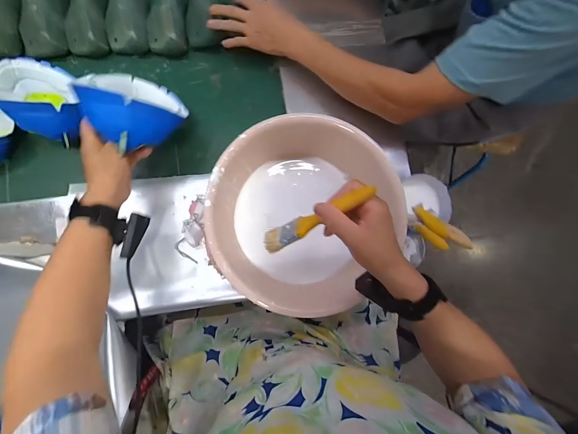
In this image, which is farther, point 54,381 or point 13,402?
point 54,381

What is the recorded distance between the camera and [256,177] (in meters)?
0.535

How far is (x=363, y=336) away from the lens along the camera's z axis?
1.646ft

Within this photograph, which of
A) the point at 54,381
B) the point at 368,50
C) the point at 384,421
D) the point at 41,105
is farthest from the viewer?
the point at 368,50

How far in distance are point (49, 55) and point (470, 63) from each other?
0.773 m

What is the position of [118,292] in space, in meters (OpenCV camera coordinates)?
(-0.306, 0.136, 0.475)

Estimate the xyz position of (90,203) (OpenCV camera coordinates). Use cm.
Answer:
(-27.3, -1.9, 36.4)

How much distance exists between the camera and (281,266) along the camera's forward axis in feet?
1.853

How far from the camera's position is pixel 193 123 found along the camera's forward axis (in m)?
0.565

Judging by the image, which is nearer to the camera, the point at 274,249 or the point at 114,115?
the point at 274,249

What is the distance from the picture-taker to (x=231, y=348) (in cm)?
49.6

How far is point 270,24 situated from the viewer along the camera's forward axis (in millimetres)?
501

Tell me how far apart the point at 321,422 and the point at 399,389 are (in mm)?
104

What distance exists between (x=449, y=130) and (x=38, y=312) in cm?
86.4

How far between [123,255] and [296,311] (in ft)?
0.886

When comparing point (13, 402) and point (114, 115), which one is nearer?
point (13, 402)

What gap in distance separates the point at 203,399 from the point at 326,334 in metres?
0.240

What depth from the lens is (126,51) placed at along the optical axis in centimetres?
55.6

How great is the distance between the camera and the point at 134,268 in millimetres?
480

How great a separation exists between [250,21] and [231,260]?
17.49 inches

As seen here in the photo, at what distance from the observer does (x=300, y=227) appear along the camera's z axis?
33.0 cm

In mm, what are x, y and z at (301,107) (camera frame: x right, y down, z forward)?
(25, -228, 552)

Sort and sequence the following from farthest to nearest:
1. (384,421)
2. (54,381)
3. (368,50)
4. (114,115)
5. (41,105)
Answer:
(368,50) > (41,105) > (114,115) > (54,381) > (384,421)
